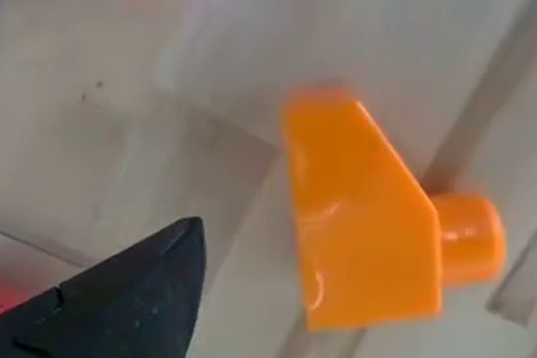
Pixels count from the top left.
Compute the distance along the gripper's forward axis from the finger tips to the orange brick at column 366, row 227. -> The orange brick at column 366, row 227: 2.9 cm.
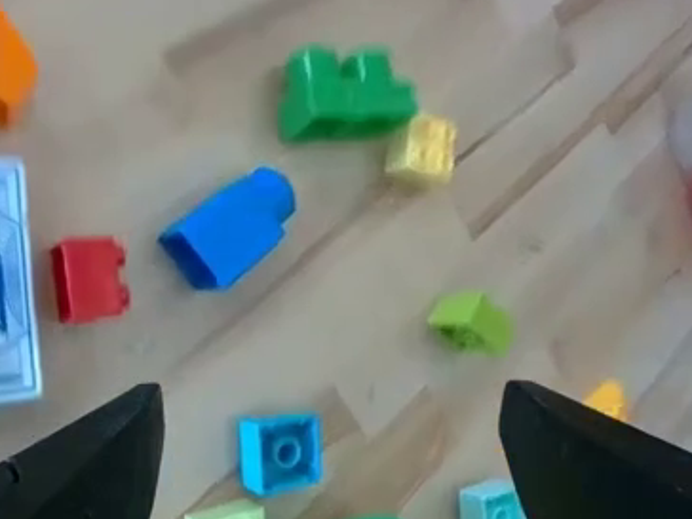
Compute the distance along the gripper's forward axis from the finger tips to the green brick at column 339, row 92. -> The green brick at column 339, row 92: 20.7 cm.
